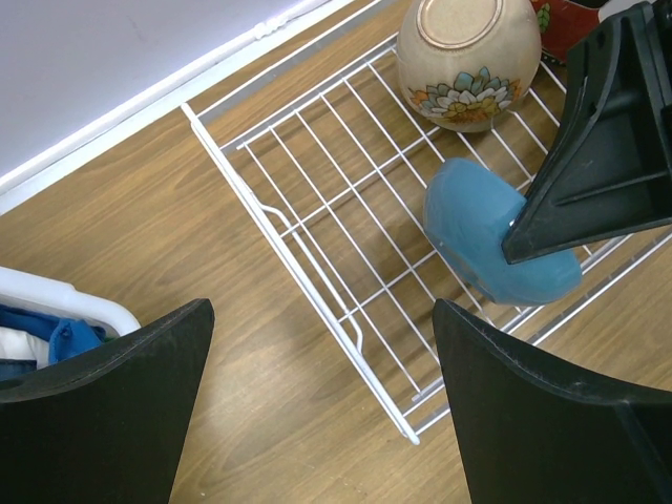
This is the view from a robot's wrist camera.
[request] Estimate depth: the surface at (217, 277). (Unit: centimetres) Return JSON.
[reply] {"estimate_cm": 38.1}
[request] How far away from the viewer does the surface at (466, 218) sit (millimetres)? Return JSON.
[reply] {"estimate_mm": 237}
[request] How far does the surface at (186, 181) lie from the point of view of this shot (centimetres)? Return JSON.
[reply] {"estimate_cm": 39.4}
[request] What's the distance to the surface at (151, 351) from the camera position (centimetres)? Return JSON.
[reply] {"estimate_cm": 10.2}
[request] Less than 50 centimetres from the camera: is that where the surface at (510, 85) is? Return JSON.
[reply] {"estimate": true}
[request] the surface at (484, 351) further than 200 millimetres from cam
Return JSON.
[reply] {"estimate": false}
